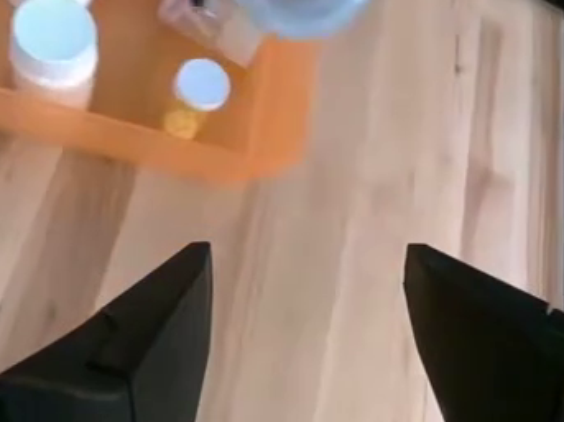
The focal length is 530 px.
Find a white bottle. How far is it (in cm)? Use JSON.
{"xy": [53, 55], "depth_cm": 23.5}
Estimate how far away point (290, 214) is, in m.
0.331
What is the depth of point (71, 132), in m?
0.265
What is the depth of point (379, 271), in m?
0.342
